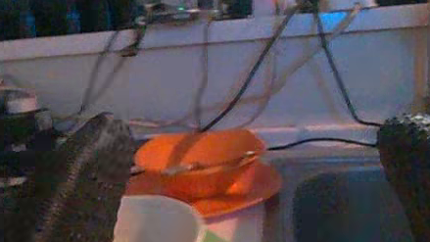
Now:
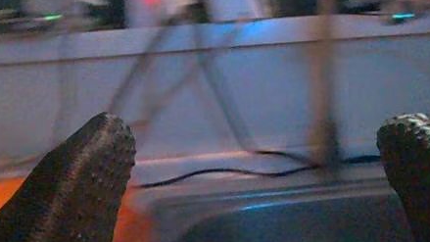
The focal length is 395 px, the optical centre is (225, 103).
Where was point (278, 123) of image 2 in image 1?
[385, 100]
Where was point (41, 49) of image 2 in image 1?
[189, 35]
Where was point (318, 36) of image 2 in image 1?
[428, 22]
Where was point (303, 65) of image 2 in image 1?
[410, 48]
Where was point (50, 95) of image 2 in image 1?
[193, 72]
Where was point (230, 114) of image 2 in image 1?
[342, 90]
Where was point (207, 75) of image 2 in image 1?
[323, 57]
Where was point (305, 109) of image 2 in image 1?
[410, 87]
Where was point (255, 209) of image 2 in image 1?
[365, 169]
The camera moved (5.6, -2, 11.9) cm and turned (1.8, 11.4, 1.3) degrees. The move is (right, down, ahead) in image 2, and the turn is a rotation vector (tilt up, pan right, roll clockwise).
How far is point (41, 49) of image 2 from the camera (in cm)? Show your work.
In image 1: (189, 35)
Lens distortion: small
Without the rotation = (189, 35) rotated by (-1.8, -11.4, -1.3) degrees = (106, 47)
Parallax in x = 106 - 41 = 65 px
Pixels from centre = 106 - 225 = -119 px
Depth = (focal length * move right - pixels from centre * move ahead) / parallax = (395 * 5.6 - (-119) * 11.9) / 65 = (2212 - (-1416.1)) / 65 = 3628.1 / 65 = 55.8 cm
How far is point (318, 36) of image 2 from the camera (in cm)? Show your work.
In image 1: (428, 22)
Lens distortion: small
Without the rotation = (428, 22) rotated by (-1.8, -11.4, -1.3) degrees = (334, 37)
Parallax in x = 334 - 318 = 16 px
Pixels from centre = 334 - 225 = 109 px
Depth = (focal length * move right - pixels from centre * move ahead) / parallax = (395 * 5.6 - 109 * 11.9) / 16 = (2212 - 1297.1) / 16 = 914.9 / 16 = 57.2 cm
